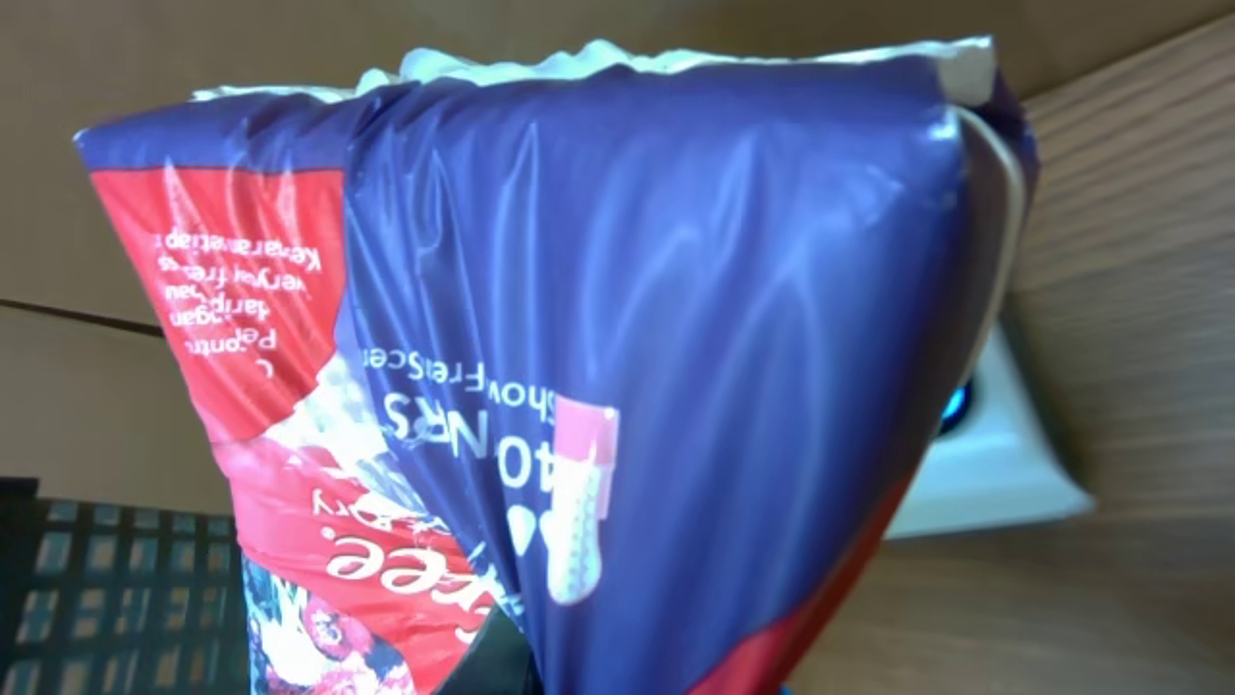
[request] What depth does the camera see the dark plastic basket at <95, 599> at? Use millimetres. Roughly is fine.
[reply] About 393 mm
